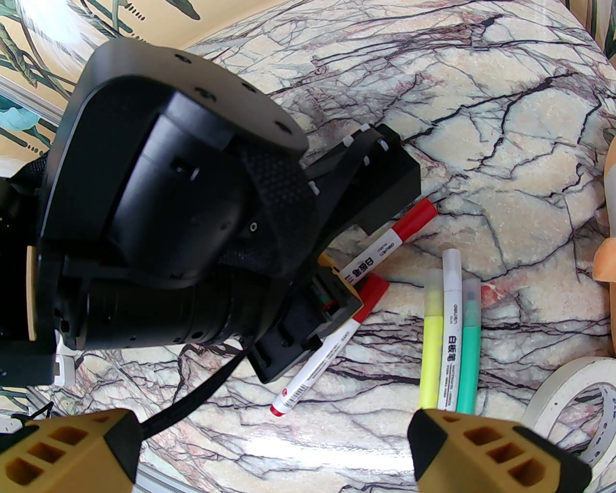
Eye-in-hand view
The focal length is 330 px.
- Suppose two copies of the green marker at <471, 286> slid sideways at the same speed in opposite directions. Which way, right or left, is the one that exits the photo first going?
[A] right [B] left
- A
- If a sideways scanning beam hits the green marker at <471, 286> after the red pen cap at <375, 286>, is it travelling toward the left or right?
[A] left [B] right
- B
- The white cap at <452, 259> lands on which side, left or right, if the image is flipped top-to-bottom?
[A] right [B] left
- A
- Pulling the white cap at <452, 259> toward the side edge of the photo it's closest to: left or right?
[A] left [B] right
- B
